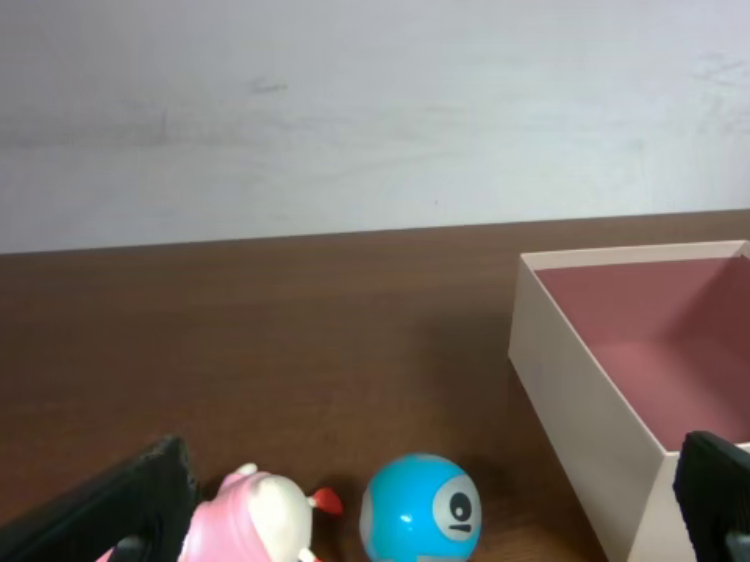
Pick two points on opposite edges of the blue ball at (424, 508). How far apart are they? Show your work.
True size ≈ 5.6 cm
Edges: (361, 508), (480, 508)
Apparent size = 480 − 361 = 119 px
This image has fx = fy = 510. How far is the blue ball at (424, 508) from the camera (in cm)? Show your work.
Distance from the camera = focal length × true size ÷ apparent size = 510 × 5.6 ÷ 119 = 24.0 cm
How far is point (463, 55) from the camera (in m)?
0.556
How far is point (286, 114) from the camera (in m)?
0.547
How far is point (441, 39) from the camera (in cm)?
54.3
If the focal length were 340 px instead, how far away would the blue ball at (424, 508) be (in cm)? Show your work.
Distance from the camera = focal length × true size ÷ apparent size = 340 × 5.6 ÷ 119 = 16.0 cm
